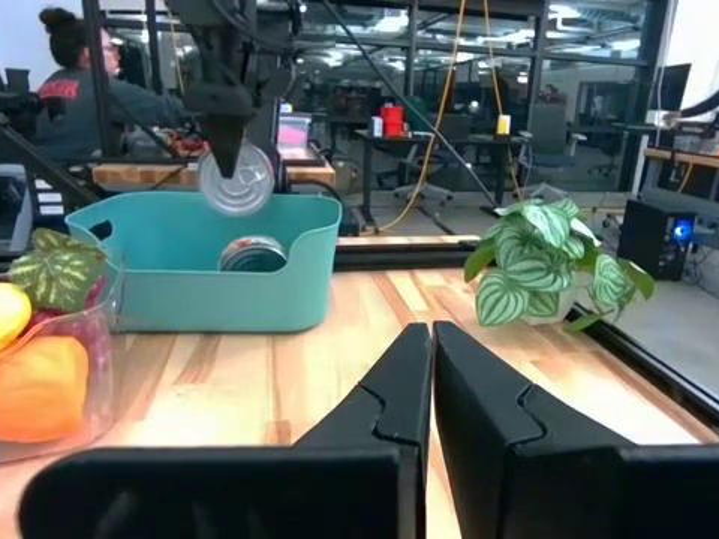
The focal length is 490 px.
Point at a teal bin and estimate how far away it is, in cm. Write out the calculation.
Location: (201, 285)
Edges: (108, 261), (331, 264)
Span in the image = √((331 − 108)² + (264 − 261)²) = 223 px
Actual span ≈ 20.4 cm
Depth = focal length × actual span ÷ span in the image = 490 × 20.4 ÷ 223 = 44.8 cm
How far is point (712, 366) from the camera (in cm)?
228.4
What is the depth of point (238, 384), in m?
0.432
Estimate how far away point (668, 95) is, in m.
3.930
